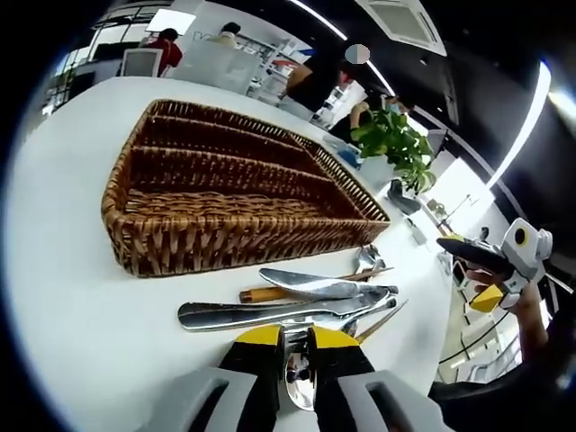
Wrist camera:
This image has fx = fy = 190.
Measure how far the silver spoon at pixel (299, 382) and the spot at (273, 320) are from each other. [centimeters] 5.1 cm
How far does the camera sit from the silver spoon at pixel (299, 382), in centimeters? 9.2 cm
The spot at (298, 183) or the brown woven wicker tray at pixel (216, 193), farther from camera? The spot at (298, 183)
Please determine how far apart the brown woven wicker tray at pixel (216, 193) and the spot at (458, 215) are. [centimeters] 393.1 cm
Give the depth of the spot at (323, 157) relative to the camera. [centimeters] 38.9 cm
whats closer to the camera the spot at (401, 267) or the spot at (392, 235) The spot at (401, 267)
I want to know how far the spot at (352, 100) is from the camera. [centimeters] 473.5 cm
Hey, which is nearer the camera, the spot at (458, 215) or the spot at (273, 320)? The spot at (273, 320)
